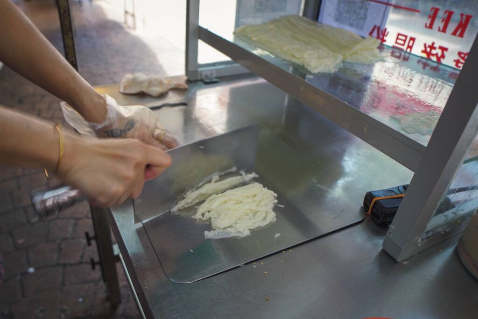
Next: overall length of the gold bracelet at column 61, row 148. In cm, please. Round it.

It's about 6 centimetres long.

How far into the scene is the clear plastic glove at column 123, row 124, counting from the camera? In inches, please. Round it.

31 inches from the camera.

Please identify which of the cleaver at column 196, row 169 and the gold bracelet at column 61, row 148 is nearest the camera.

The closer one is the gold bracelet.

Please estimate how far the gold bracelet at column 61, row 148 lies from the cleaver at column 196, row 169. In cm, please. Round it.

Best guess: 24 centimetres.

